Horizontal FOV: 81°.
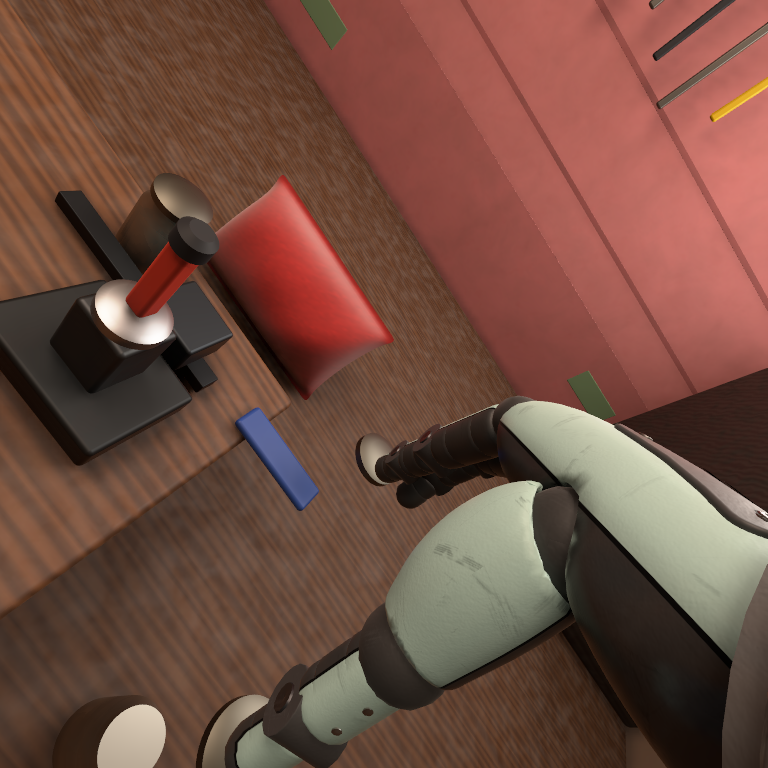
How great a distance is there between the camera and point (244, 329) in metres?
1.029

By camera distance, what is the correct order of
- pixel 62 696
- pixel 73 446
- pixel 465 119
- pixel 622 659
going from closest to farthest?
pixel 622 659
pixel 73 446
pixel 62 696
pixel 465 119

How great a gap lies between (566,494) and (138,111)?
4.439ft

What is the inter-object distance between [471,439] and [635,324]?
195.2 cm

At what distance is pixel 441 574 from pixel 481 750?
124.8cm

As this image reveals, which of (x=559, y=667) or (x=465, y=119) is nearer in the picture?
(x=559, y=667)

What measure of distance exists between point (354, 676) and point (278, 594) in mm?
821

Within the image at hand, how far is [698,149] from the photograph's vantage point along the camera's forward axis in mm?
1513

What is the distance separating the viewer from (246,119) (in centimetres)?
141.0

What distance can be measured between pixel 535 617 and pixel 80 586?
0.734m

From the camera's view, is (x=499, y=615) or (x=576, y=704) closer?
(x=499, y=615)

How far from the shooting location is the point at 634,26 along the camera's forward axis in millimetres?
1460

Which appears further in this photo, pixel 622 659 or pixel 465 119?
pixel 465 119

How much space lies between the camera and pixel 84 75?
0.999 metres

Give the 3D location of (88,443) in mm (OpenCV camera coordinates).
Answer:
(-297, 60, 452)

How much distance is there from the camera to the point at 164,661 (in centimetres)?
64.4

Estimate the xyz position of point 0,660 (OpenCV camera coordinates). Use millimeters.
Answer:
(-449, 324, 526)

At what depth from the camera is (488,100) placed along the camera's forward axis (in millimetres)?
1708

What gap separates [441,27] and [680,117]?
2.984 feet

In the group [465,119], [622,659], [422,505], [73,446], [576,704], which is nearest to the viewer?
[622,659]

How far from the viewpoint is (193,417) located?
0.594 meters

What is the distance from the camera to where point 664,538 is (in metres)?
0.057

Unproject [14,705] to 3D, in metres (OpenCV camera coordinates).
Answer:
(-0.427, 0.371, 0.519)
